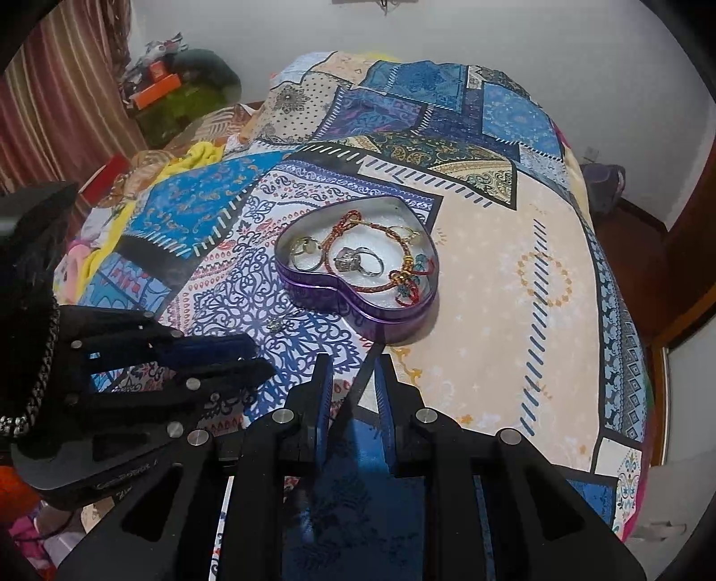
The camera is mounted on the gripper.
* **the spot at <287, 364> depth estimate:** 6 in
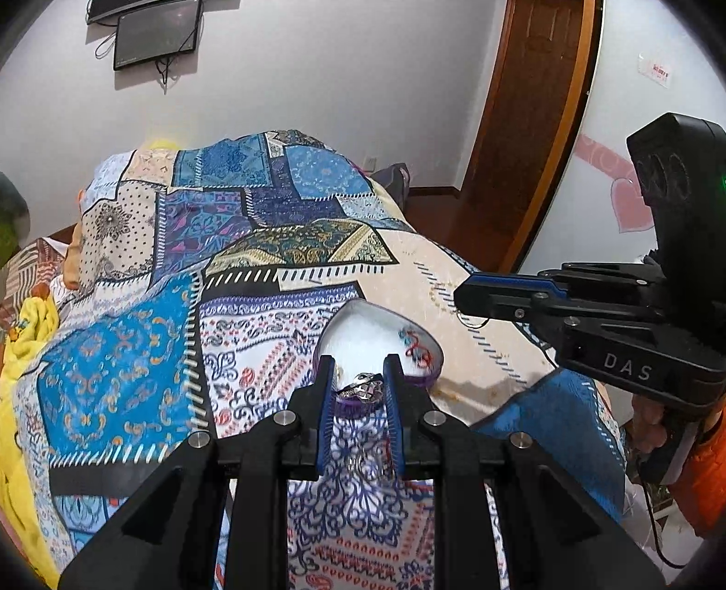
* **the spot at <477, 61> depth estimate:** 55 in
